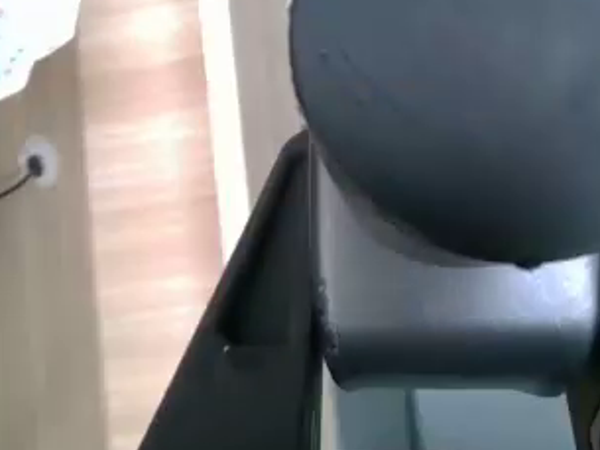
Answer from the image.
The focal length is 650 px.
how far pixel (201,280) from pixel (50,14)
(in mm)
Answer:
~306 mm.
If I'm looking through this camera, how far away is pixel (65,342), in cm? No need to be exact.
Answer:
~75 cm.
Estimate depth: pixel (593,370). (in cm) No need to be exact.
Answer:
~9 cm.
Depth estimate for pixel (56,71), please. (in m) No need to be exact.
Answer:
~0.78 m.
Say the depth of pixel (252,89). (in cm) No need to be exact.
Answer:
~59 cm.
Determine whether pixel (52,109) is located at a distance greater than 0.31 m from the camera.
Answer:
Yep.
